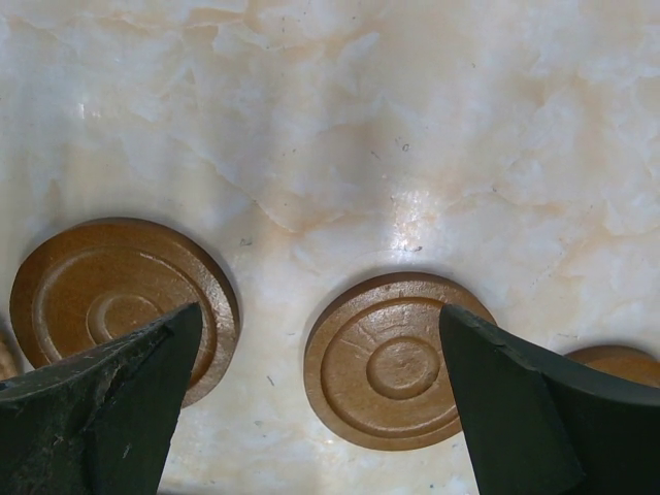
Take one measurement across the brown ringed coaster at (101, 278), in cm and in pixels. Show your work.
Actual span ≈ 10.9 cm
Edges: (17, 275), (237, 332)
Apparent span = √((237 - 17)² + (332 - 275)²) = 227 px
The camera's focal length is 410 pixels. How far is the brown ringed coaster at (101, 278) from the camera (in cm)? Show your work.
Depth = focal length · actual span / apparent span = 410 · 10.9 / 227 = 19.7 cm
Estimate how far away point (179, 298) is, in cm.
19.7
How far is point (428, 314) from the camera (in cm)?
21.1
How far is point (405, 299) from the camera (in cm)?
20.6
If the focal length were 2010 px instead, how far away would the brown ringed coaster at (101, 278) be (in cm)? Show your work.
Depth = focal length · actual span / apparent span = 2010 · 10.9 / 227 = 96.5 cm
